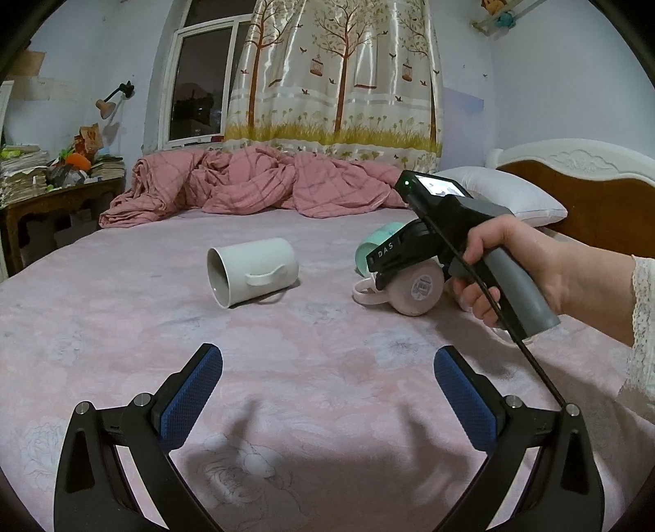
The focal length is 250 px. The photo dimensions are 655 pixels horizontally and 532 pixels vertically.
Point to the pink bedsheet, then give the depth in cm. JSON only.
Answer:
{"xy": [311, 393], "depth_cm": 18.3}

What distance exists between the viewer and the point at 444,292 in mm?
376

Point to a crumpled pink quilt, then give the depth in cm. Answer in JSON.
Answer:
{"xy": [246, 184], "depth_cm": 91.0}

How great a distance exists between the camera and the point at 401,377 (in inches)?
8.00

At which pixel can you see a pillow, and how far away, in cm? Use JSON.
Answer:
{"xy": [500, 192], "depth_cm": 75.7}

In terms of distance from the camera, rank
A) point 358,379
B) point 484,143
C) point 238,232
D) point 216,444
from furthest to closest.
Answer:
point 484,143
point 238,232
point 358,379
point 216,444

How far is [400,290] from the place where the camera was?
297 millimetres

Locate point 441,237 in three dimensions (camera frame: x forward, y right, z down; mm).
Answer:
(209, 103, -32)

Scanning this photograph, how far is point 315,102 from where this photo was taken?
3.625 feet

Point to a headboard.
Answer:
[586,180]

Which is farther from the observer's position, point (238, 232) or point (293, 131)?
point (293, 131)

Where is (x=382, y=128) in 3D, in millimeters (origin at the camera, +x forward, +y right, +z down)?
(1127, 288, -747)

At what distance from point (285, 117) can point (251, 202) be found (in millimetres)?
567

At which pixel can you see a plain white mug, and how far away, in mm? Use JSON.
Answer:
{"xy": [254, 270], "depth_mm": 298}

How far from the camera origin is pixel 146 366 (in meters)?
0.18

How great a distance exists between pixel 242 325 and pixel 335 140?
120.8cm

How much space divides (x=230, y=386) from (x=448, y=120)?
1.65 m

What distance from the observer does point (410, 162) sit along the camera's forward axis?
1.23 meters

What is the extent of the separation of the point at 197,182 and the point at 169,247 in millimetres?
543

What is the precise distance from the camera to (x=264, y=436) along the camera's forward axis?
0.450 feet

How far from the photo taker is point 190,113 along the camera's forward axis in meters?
1.22

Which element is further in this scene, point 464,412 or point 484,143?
point 484,143
